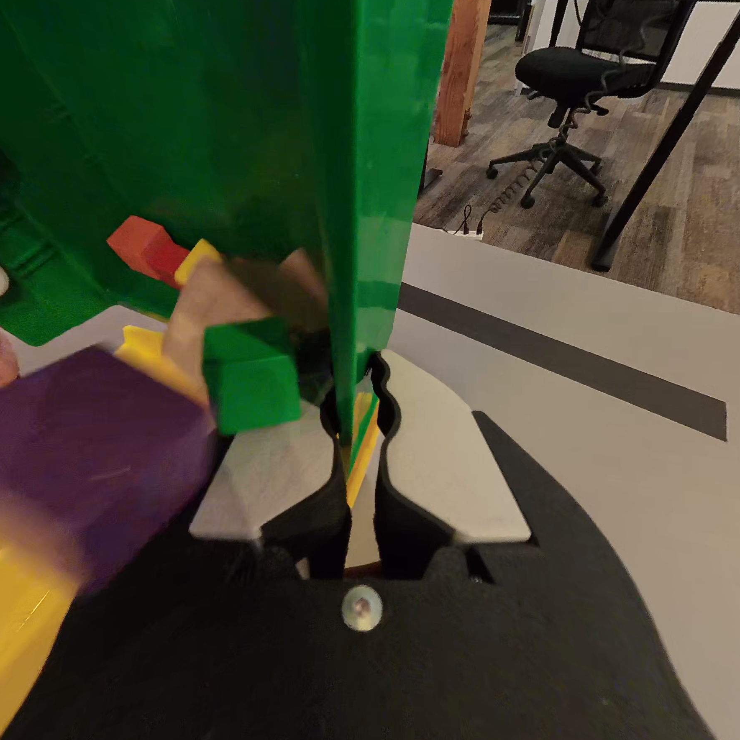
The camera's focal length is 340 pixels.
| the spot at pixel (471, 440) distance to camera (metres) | 0.084 |
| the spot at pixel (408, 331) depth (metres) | 0.392 |
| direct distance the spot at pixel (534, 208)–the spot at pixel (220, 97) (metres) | 2.179 |
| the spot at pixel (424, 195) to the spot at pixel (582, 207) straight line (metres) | 0.867 |
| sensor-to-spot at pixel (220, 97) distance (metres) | 0.120 |
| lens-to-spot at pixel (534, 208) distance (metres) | 1.910 |
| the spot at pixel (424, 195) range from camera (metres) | 2.018 |
